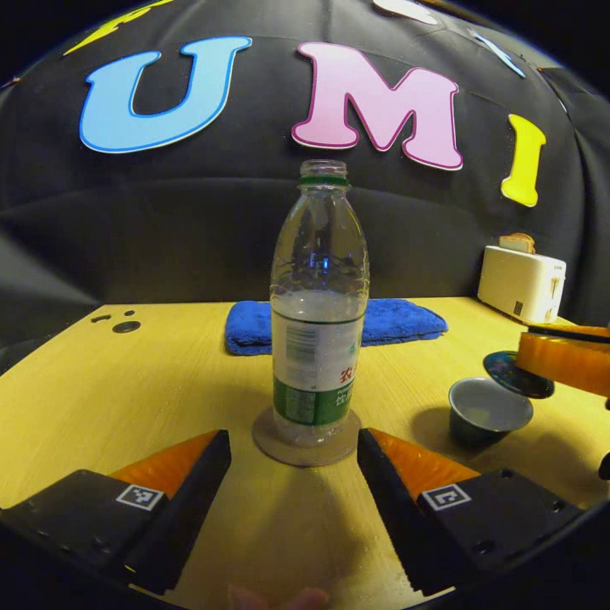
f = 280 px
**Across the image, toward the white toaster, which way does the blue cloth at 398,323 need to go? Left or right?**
right

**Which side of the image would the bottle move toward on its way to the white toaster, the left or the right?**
right

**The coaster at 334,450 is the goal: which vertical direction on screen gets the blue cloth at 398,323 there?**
down

